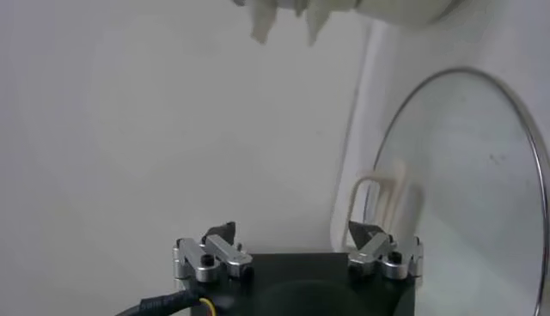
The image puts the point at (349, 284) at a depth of 14 cm.
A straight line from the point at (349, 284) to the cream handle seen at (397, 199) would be 17 cm long.
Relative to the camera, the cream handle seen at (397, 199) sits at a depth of 29 cm.
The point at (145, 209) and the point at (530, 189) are 75 cm apart.
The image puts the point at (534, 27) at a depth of 17 cm.
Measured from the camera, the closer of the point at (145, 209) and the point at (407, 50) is the point at (407, 50).
